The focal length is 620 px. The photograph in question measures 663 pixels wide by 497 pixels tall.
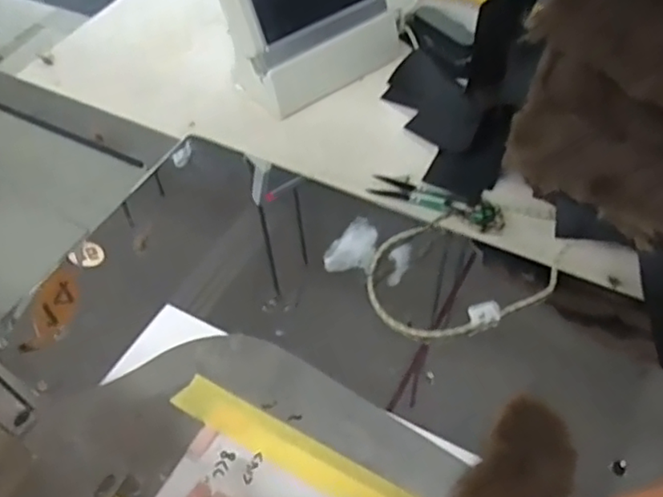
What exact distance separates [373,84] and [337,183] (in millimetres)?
135

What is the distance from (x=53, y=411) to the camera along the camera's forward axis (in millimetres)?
386

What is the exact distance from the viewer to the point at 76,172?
541 millimetres

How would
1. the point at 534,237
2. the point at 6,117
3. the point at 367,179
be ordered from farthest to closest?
the point at 6,117 → the point at 367,179 → the point at 534,237

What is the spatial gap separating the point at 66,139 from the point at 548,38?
419mm

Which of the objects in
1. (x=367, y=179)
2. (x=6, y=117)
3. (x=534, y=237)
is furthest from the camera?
(x=6, y=117)

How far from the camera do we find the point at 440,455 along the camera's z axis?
0.371 metres

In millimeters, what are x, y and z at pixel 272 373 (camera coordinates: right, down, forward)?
(-38, 81, 404)

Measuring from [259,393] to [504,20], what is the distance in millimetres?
340

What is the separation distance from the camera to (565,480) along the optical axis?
0.333m

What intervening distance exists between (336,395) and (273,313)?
7.9 cm

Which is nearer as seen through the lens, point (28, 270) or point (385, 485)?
point (385, 485)

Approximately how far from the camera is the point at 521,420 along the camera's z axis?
1.143ft

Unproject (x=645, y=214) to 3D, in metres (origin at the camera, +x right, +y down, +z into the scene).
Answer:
(0.208, -0.023, 0.412)

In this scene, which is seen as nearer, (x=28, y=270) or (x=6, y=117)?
(x=28, y=270)

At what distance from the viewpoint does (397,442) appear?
0.377 metres

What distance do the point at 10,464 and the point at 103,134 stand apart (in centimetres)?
32.4

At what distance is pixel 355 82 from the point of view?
2.022ft

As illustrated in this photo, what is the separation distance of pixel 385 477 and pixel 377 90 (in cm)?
37.5

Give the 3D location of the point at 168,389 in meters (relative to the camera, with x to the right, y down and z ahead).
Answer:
(-0.105, 0.091, 0.401)

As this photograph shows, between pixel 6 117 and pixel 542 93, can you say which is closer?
pixel 542 93

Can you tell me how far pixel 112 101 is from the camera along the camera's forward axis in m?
0.609

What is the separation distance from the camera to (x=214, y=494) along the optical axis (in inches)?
14.14
